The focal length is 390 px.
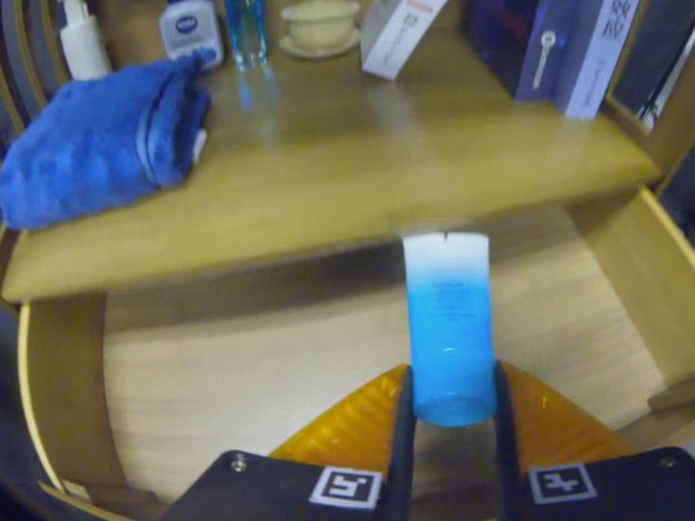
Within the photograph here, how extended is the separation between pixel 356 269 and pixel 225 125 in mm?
181

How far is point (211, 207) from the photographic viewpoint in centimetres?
23.9

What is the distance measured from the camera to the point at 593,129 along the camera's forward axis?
252mm

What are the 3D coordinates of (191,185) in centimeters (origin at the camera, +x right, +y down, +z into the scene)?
(-11.4, -5.6, 25.4)

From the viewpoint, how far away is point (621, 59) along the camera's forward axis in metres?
0.215

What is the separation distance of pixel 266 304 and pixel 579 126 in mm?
315

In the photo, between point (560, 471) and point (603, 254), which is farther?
point (603, 254)

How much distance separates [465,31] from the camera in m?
0.362

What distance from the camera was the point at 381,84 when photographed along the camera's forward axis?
1.026 feet

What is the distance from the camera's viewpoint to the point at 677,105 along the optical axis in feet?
0.585

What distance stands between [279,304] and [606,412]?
286 millimetres

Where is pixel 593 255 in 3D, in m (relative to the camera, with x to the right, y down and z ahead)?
(0.228, -0.001, 0.309)

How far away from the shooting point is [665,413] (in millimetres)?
188

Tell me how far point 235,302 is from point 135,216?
0.127 metres

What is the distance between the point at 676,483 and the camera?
43mm

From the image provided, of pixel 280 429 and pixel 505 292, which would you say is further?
pixel 505 292

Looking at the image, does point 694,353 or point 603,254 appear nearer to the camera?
point 694,353
